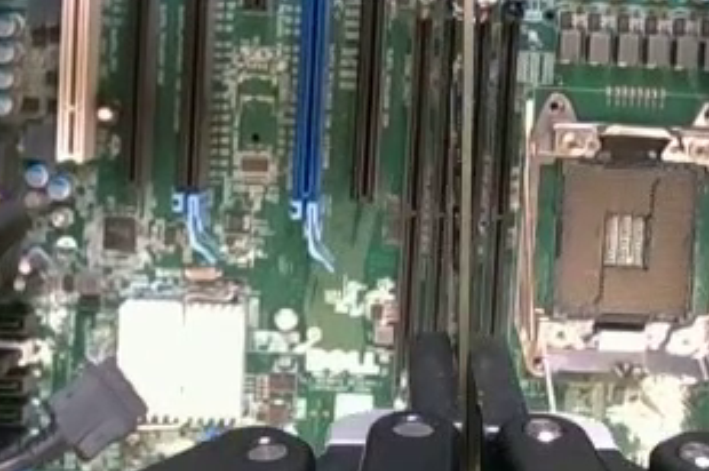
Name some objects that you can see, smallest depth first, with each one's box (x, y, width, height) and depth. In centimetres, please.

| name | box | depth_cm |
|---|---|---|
| black memory slot | [396, 7, 39, 361] | 32.2 |
| black memory slot | [473, 5, 48, 329] | 32.2 |

